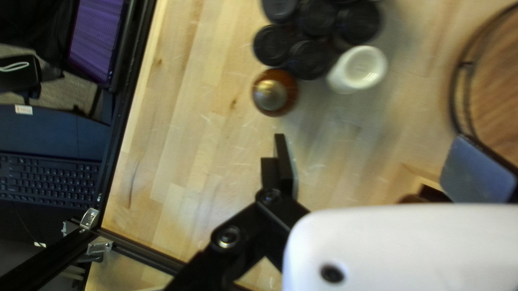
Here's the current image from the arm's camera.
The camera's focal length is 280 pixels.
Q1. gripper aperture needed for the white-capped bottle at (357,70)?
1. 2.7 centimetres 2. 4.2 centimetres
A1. 2.

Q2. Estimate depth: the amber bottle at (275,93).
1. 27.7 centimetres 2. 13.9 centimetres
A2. 1.

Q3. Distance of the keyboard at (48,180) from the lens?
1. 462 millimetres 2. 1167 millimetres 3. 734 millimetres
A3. 3.

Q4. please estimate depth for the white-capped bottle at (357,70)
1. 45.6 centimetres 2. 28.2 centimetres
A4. 2.

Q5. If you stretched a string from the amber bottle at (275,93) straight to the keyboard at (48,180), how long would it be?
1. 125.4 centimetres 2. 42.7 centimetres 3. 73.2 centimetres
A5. 3.

